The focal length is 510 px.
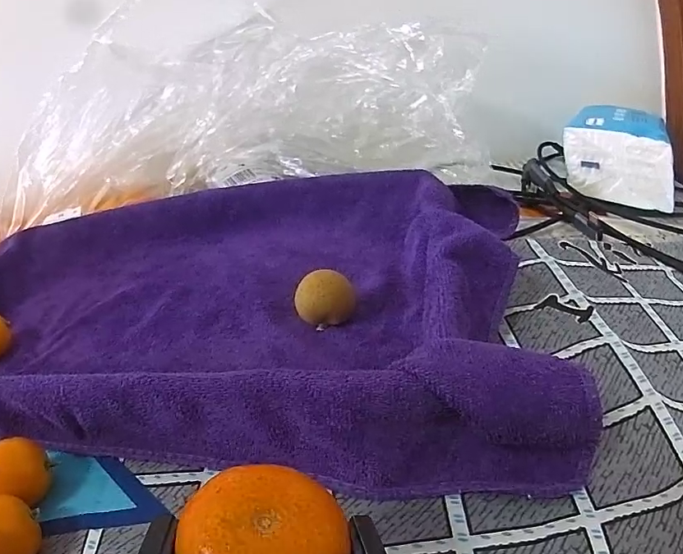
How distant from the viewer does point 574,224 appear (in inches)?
12.39

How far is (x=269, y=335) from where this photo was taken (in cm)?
23.4

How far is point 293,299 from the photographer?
0.260m

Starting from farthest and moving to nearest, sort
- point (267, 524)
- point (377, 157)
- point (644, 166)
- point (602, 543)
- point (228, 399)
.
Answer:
1. point (377, 157)
2. point (644, 166)
3. point (228, 399)
4. point (602, 543)
5. point (267, 524)

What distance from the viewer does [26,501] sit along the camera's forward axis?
15.1cm

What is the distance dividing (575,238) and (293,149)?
0.688ft

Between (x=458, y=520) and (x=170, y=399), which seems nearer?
(x=458, y=520)

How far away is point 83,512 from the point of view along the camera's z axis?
15.8 centimetres

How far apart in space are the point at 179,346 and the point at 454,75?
309mm

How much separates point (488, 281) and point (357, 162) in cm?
20.7

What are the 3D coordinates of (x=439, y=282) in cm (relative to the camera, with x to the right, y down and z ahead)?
(3.9, 0.1, 20.2)

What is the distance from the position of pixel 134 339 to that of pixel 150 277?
0.073 m

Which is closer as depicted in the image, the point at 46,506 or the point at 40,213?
the point at 46,506

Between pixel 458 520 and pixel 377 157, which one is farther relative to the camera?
pixel 377 157

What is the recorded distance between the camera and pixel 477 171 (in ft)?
1.274

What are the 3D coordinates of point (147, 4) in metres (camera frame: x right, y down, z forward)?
(-0.169, -0.277, 0.417)

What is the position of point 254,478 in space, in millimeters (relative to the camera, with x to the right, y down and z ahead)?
(-18, 43, 101)

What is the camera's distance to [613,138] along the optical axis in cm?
33.3

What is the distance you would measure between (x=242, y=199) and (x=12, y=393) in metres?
0.207

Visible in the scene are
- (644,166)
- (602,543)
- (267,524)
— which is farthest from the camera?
(644,166)

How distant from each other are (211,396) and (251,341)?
7.3 cm

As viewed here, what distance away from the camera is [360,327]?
0.232 metres

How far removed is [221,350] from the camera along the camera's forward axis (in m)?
0.232
